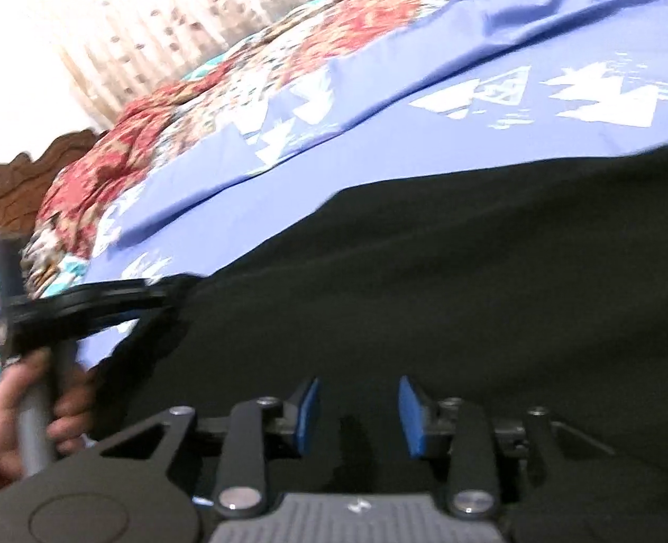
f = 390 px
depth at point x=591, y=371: 0.126 m
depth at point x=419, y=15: 0.499 m
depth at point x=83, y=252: 0.911 m
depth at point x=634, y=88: 0.218 m
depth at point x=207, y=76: 1.172 m
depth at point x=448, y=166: 0.294 m
